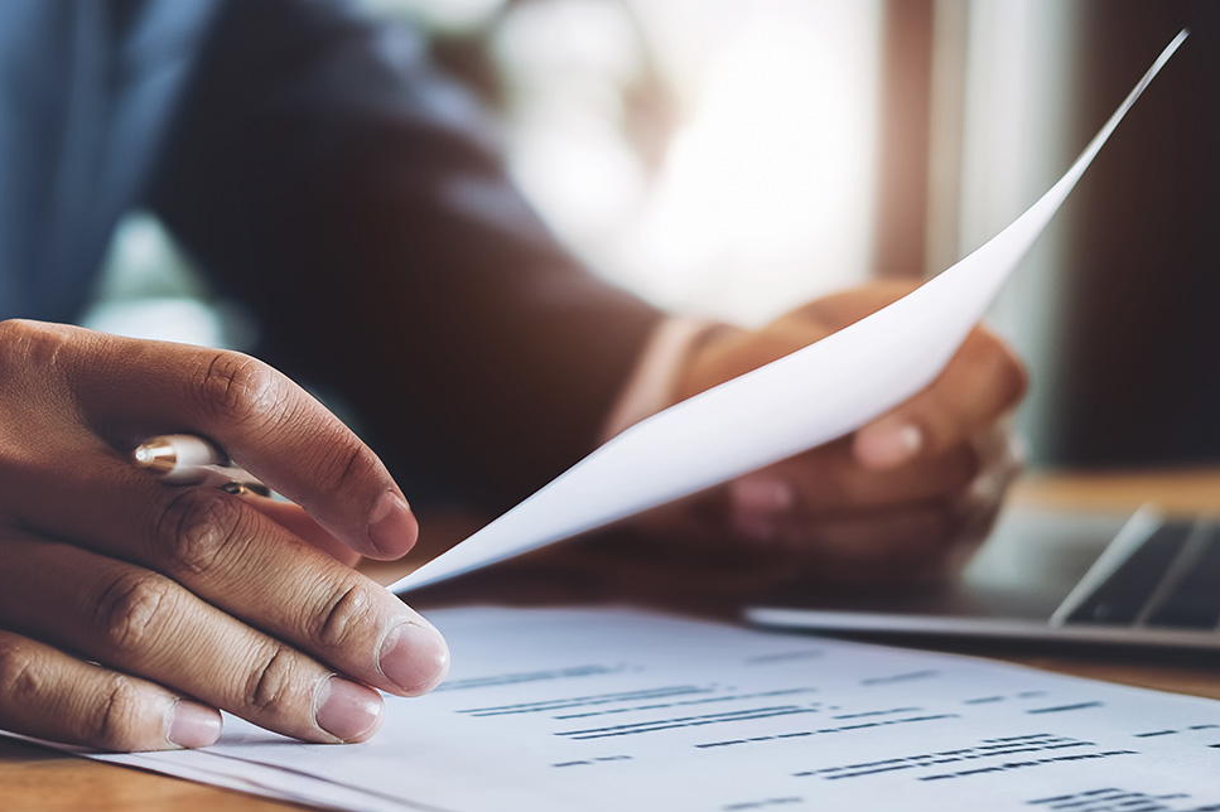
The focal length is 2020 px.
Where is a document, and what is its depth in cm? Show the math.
Pixel: (777, 395)
Opposite edges: (395, 589), (1182, 38)
Size in pixels = √((1182 − 395)² + (589 − 38)²) = 961 px
Actual size ≈ 22.8 cm
Depth = focal length × actual size / size in pixels = 2020 × 22.8 / 961 = 47.9 cm
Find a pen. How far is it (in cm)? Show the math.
Pixel: (194, 463)
Opposite edges: (136, 446), (271, 492)
Size in pixels = √((271 − 136)² + (492 − 446)²) = 143 px
Actual size ≈ 3.0 cm
Depth = focal length × actual size / size in pixels = 2020 × 3.0 / 143 = 42.4 cm
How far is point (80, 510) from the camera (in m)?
0.43
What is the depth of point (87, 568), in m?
0.43
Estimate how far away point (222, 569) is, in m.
0.43
